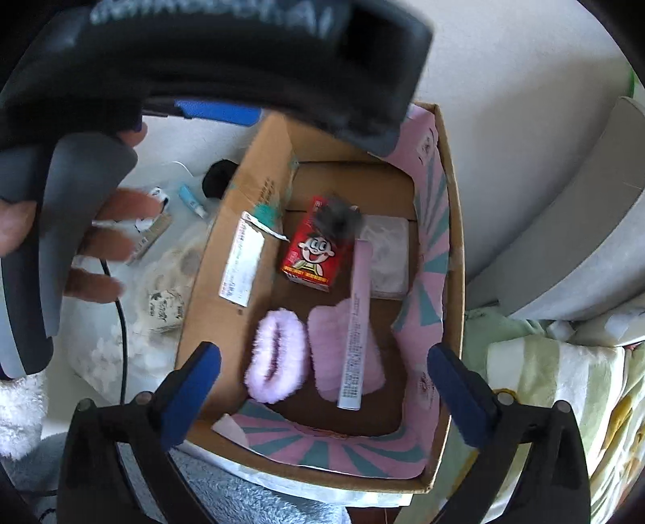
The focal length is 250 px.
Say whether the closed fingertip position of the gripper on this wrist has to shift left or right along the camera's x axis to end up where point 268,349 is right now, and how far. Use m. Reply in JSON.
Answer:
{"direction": "left", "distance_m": 0.041}

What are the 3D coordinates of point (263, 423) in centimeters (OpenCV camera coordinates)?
(-4.5, 11.8, 16.1)

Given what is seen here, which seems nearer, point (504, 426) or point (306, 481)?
point (504, 426)

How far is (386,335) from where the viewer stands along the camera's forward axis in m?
0.210

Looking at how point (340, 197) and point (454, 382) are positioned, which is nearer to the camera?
point (454, 382)

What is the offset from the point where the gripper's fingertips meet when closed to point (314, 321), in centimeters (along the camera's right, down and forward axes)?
(-0.7, 0.5, 7.2)

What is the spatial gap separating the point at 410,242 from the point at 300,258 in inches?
4.32

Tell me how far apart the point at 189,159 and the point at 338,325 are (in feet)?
1.091

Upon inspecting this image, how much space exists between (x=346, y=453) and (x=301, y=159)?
316 mm

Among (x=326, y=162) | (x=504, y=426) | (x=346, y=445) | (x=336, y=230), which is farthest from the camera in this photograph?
(x=326, y=162)

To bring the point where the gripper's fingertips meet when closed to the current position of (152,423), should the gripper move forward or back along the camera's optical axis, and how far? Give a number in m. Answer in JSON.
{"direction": "back", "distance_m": 0.078}

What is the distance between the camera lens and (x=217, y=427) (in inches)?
5.12

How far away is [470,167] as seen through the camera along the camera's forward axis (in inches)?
10.26

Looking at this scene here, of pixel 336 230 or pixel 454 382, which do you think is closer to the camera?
pixel 454 382

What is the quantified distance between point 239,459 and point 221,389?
0.066 metres

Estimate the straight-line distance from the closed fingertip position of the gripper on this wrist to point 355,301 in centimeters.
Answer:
7.0

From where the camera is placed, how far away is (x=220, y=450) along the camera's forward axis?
11.1cm

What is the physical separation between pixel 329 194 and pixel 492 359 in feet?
1.148

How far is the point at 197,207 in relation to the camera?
0.321 metres

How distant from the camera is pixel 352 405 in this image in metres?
0.159

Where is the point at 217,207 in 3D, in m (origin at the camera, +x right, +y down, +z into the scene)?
(-0.149, -0.090, 0.323)

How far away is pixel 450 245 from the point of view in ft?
0.470

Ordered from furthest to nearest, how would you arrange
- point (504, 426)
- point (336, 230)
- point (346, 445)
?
point (336, 230)
point (346, 445)
point (504, 426)

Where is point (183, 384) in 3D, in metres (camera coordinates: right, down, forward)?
(-0.048, 0.040, 0.070)

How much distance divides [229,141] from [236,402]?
343 millimetres

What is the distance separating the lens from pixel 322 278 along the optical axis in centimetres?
21.5

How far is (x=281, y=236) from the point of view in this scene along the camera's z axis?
0.239 m
